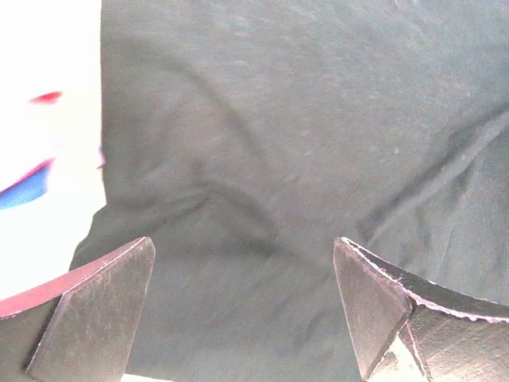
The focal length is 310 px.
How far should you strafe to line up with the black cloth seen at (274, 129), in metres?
0.02 m to the right.
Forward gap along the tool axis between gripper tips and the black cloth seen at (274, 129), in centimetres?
11 cm.
